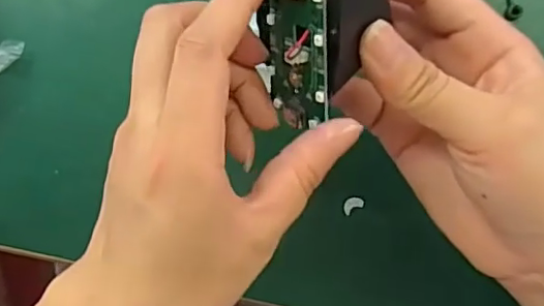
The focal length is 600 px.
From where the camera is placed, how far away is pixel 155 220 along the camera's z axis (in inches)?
7.63

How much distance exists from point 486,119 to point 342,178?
17.2cm

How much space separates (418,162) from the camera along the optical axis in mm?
263

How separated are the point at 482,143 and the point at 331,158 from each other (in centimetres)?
4.9

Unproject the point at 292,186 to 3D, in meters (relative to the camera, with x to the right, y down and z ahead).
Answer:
(0.006, 0.011, 0.218)

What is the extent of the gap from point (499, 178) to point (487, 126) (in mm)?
18

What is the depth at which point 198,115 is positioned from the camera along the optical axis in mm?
190

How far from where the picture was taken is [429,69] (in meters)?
0.23

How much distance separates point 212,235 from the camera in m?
0.20

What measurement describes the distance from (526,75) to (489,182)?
4.1 cm

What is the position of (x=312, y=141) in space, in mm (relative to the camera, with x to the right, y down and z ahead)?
(13, -5, 220)

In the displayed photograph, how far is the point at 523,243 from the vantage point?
23.2cm

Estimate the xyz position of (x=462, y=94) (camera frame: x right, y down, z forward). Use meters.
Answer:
(0.063, -0.021, 0.219)

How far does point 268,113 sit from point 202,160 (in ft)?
0.20

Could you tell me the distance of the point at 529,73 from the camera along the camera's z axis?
23.0 centimetres

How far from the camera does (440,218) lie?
10.21 inches

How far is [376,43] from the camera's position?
21.7 cm
